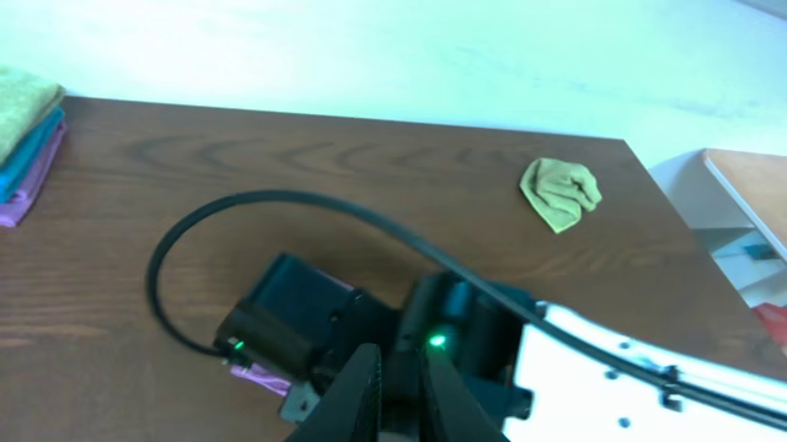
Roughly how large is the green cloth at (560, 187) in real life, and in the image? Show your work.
True span ≈ 12.9 cm
Opposite edges: (538, 159), (581, 213)
Span in the image = √((581 - 538)² + (213 - 159)²) = 69 px
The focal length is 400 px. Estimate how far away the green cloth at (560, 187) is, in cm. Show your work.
Depth = focal length × true span / span in the image = 400 × 12.9 / 69 = 74.8 cm
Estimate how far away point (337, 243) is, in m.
0.560
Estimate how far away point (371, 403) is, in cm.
7.9
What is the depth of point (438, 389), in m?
0.069
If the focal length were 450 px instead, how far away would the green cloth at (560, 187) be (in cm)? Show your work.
Depth = focal length × true span / span in the image = 450 × 12.9 / 69 = 84.1 cm
